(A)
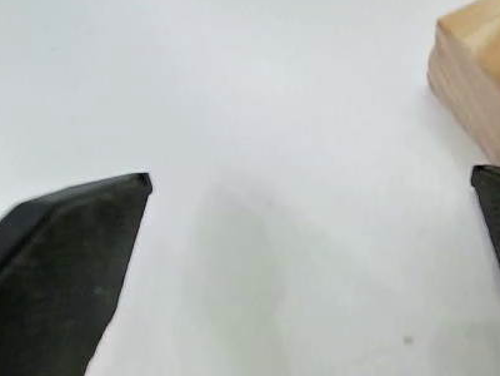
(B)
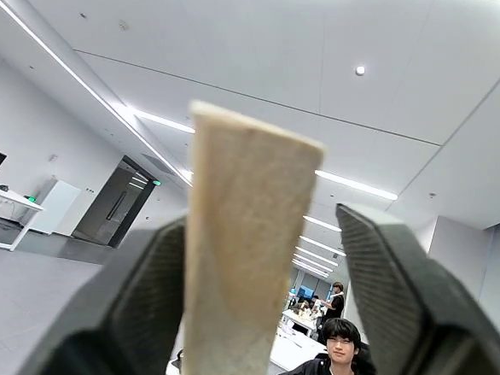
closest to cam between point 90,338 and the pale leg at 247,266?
Point 90,338.
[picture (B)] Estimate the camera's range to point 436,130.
Approximately 2021 mm.
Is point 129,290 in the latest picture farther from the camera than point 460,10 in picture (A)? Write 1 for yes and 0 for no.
0
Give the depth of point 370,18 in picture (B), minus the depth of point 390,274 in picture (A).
1441 mm.
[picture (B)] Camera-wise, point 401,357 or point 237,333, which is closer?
Point 401,357.
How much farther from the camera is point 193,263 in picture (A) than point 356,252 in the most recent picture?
35 mm.
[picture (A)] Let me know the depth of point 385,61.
Approximately 132 mm.
